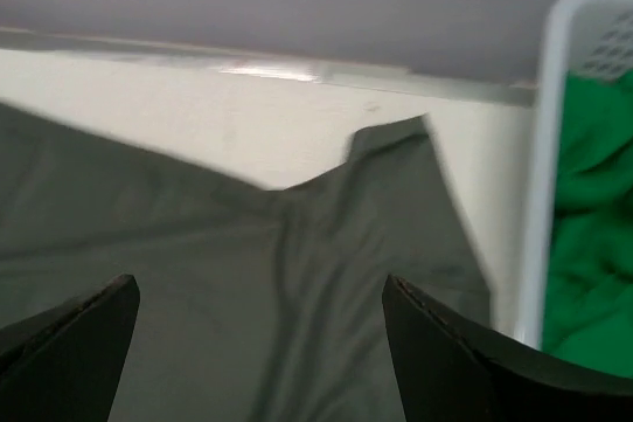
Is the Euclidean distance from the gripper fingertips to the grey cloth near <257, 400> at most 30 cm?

yes

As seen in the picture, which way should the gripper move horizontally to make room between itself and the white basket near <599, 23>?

left

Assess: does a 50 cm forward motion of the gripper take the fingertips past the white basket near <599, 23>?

yes

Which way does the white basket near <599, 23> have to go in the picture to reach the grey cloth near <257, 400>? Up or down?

down

